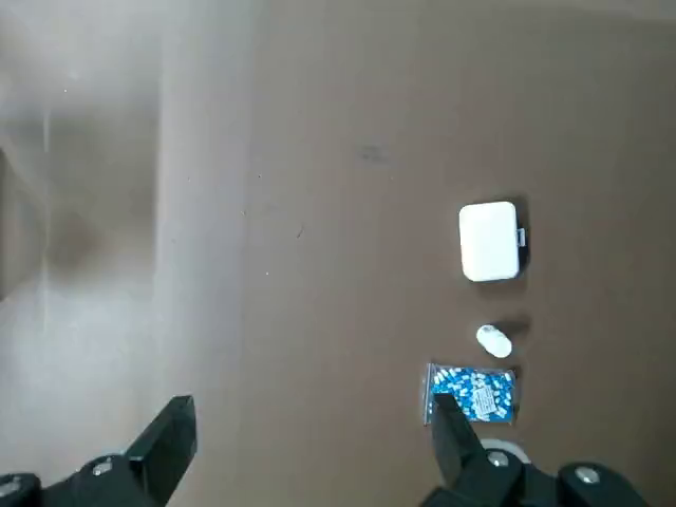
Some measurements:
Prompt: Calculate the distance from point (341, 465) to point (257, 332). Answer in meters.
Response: Approx. 0.253 m

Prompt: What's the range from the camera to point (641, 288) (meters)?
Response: Approx. 0.610 m

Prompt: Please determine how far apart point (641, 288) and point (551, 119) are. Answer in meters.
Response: Approx. 0.289 m

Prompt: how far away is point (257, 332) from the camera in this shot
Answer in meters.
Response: Approx. 0.619 m

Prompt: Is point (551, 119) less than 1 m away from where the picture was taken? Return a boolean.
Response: True

